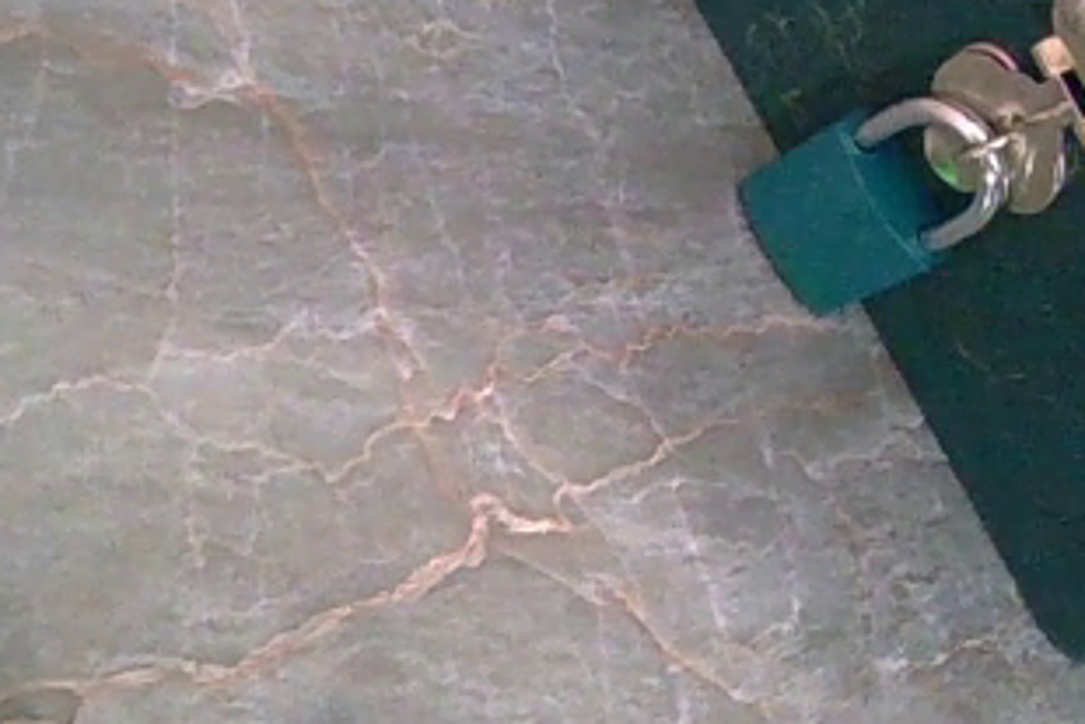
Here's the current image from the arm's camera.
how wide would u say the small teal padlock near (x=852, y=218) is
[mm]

24 millimetres

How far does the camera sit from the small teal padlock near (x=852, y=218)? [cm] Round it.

19 centimetres

